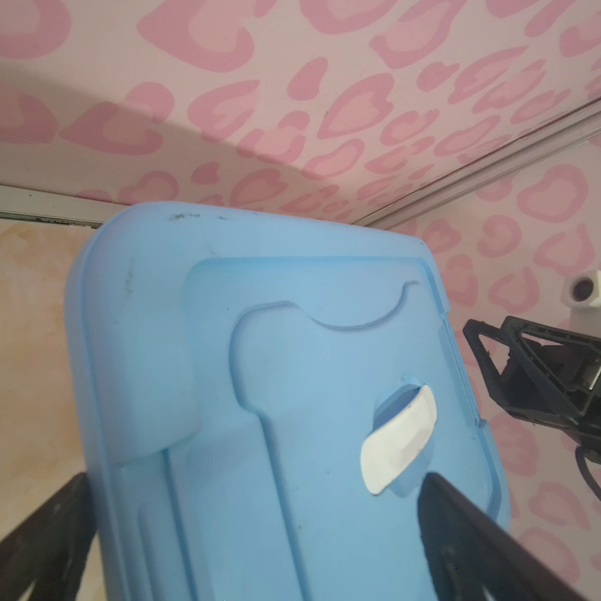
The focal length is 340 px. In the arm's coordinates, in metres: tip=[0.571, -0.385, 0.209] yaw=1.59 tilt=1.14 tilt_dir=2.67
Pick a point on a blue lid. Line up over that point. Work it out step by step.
Blue lid: at (258, 332)
Spot straight below the gripper: (211, 493)
Gap right in the picture ≈ 0.017 m
Gap up in the picture ≈ 0.054 m
Picture right, in the arm's axes = (cos(yaw), sin(yaw)) = (cos(1.59), sin(1.59)) = (-0.019, 1.000)
Picture up, in the arm's axes = (-sin(yaw), cos(yaw)) = (-1.000, -0.019)
Move = gap right × picture right + gap up × picture up = 0.017 × (-0.019, 1.000) + 0.054 × (-1.000, -0.019) = (-0.054, 0.016) m
Target = tip + move = (0.571, -0.385) + (-0.054, 0.016) = (0.517, -0.369) m
Distance to move = √((-0.054)² + 0.016²) = 0.056 m
Lined up already (within 0.02 m)? 0.056 ≥ 0.02, so no
